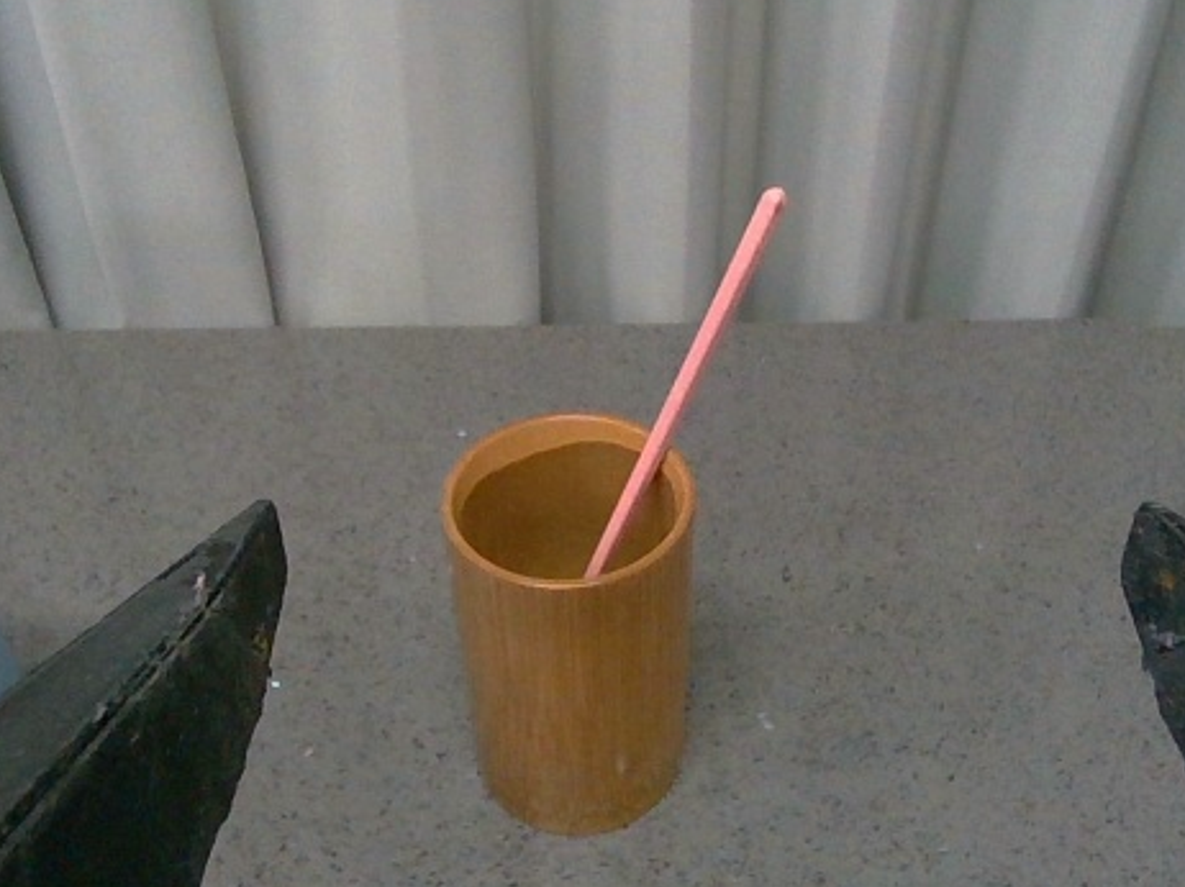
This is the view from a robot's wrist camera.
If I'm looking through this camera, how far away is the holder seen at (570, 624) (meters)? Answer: 0.31 m
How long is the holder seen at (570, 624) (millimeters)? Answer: 146 mm
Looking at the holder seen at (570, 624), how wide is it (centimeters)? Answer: 7 cm
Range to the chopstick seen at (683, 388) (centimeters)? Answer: 33 cm
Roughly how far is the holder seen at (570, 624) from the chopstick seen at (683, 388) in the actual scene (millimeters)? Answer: 81 mm
